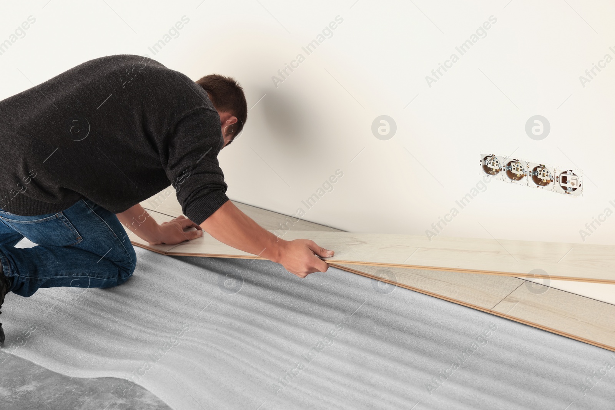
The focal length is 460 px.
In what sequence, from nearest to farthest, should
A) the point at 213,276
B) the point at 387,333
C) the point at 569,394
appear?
the point at 569,394 → the point at 387,333 → the point at 213,276

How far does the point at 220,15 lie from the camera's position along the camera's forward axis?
2.20m

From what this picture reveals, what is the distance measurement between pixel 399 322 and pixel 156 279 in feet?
3.56

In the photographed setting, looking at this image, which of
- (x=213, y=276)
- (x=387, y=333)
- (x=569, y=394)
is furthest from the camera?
(x=213, y=276)

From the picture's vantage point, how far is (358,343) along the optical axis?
5.49ft

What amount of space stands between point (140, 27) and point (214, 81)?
3.19 feet

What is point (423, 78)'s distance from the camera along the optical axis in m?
1.73

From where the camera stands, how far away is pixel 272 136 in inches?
91.2

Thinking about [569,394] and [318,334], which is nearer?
[569,394]

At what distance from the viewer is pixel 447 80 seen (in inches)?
66.4

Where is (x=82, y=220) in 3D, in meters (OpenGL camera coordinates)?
(-0.89, -0.06, -1.84)

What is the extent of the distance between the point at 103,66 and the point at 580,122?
1579 millimetres

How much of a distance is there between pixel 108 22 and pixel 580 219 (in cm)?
255

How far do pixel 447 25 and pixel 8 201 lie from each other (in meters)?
1.65

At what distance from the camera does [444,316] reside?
180 cm

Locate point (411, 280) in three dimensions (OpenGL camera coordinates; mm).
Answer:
(447, -323, -1985)

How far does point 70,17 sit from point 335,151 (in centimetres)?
187

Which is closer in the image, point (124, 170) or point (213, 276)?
point (124, 170)

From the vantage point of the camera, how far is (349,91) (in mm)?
1942

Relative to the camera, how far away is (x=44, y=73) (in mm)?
3086

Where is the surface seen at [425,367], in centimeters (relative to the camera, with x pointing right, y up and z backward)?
(39, -55, -155)

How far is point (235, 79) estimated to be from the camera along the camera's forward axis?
7.48 ft

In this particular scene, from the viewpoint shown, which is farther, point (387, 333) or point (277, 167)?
point (277, 167)
